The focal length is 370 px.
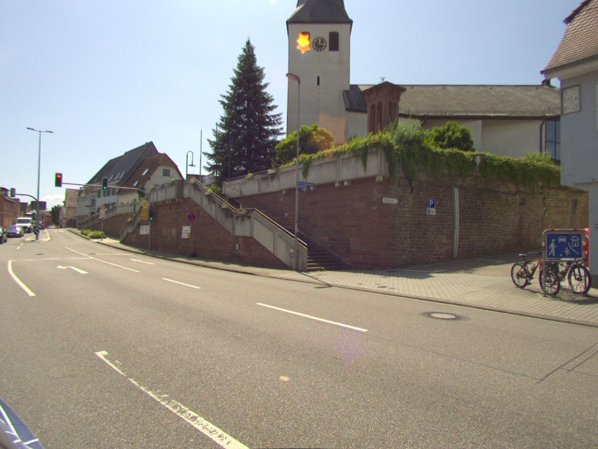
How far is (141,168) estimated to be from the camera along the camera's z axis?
227 feet

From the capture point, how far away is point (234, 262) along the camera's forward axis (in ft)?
69.3

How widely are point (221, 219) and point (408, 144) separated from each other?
37.0ft

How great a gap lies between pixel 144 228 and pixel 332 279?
2728 cm

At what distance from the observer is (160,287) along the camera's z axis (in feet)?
35.5

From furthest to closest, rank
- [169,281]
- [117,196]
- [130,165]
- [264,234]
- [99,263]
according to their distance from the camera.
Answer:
[130,165]
[117,196]
[99,263]
[264,234]
[169,281]

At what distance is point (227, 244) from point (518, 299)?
16.0m

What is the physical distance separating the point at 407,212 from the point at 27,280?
14.8 metres

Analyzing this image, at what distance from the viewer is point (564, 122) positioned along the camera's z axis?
1028cm

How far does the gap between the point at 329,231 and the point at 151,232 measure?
1999cm

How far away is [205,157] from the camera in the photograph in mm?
33987

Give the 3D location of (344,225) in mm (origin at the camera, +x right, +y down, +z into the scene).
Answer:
(2188, 59, 17911)

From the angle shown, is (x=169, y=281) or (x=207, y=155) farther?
(x=207, y=155)

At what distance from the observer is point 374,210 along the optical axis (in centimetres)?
1649

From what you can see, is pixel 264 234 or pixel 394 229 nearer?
pixel 394 229

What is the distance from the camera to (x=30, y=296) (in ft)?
29.6

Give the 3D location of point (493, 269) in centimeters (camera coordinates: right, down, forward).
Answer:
(761, 173, 1460)

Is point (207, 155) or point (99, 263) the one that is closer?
point (99, 263)

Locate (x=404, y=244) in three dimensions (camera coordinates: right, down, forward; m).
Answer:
(4.74, 0.88, 16.74)

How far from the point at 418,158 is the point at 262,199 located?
10.3m

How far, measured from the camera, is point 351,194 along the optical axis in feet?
57.7

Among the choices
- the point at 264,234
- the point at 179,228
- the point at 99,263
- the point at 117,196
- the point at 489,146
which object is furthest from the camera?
the point at 117,196

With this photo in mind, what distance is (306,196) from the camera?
20.3 meters
